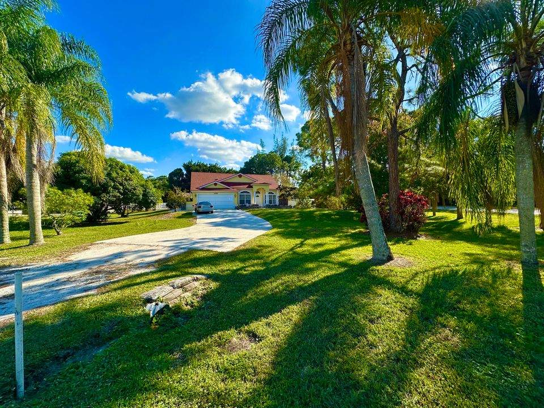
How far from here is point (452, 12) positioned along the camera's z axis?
425 cm

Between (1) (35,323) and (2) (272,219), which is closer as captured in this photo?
(1) (35,323)

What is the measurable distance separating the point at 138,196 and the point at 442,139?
18.7 m

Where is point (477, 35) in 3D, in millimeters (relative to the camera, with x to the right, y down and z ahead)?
(3692, -3021, 3840)

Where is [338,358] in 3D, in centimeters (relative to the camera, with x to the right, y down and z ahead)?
(70, 164, 226)

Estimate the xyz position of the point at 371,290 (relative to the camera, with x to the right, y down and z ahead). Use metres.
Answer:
(1.76, 1.53, 3.79)

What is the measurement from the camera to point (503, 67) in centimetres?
489

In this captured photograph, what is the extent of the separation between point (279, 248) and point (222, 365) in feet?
16.4

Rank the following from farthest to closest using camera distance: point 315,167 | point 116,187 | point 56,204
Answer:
1. point 315,167
2. point 116,187
3. point 56,204

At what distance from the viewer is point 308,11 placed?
186 inches

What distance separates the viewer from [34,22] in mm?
6957

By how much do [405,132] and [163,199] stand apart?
42342 millimetres

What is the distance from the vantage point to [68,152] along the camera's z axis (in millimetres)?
16453

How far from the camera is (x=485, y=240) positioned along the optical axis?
26.4 feet

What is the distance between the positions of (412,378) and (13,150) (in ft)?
46.7

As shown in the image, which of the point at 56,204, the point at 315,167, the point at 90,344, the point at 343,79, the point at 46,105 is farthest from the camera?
the point at 315,167

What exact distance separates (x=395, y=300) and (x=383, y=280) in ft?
2.57

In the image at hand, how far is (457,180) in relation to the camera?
5.62 metres

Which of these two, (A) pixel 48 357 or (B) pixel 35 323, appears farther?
(B) pixel 35 323

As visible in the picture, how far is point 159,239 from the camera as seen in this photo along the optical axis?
8852 millimetres

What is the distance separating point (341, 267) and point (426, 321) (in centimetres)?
226

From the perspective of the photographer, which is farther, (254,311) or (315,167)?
(315,167)

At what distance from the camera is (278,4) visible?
490cm
